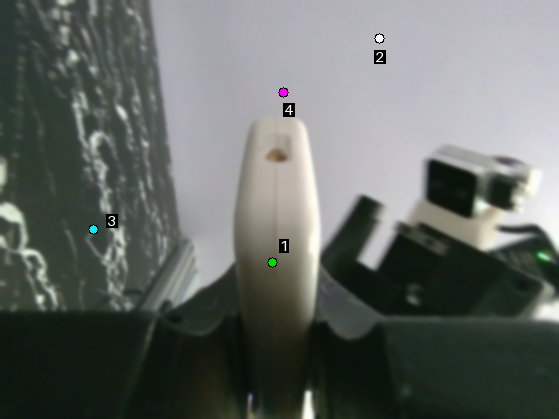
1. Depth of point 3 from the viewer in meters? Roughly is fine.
0.34
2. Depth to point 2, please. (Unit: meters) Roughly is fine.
0.62
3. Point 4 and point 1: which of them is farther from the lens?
point 4
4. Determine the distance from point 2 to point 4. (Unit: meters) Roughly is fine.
0.20
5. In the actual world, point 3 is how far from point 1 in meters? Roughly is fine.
0.33
